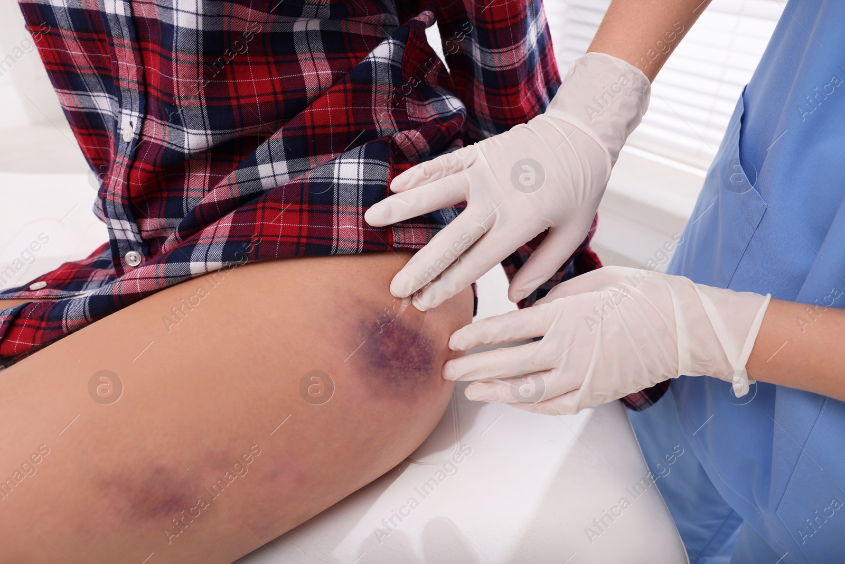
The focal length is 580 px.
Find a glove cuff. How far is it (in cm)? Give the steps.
Position in the image: (602, 99)
Edge pixels: (567, 73), (636, 125)
Size in pixels = √((636 - 567)² + (125 - 73)²) = 86 px
Actual size ≈ 6.1 cm
Distance = focal length · actual size / size in pixels = 580 · 6.1 / 86 = 41.1 cm
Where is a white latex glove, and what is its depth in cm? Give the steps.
Position in the image: (610, 340)
Edge pixels: (443, 368), (764, 312)
Size in pixels = √((764 - 443)² + (368 - 312)²) = 326 px
Actual size ≈ 20.7 cm
Distance = focal length · actual size / size in pixels = 580 · 20.7 / 326 = 36.8 cm
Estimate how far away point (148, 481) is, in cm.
28.5
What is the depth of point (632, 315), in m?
0.362
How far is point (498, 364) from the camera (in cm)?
36.8
